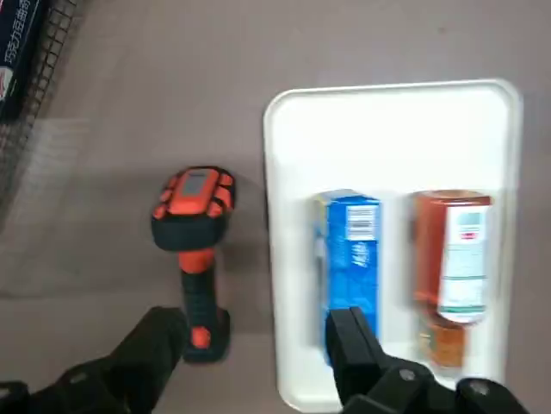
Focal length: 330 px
Q1. How far off is the barcode scanner from whoever took this picture?
A1. Looks like 311 millimeters.

Q2. In this photo, does the white tray located at <392, 139> lie less than 250 millimeters from the point the shot was taken from?
A2. no

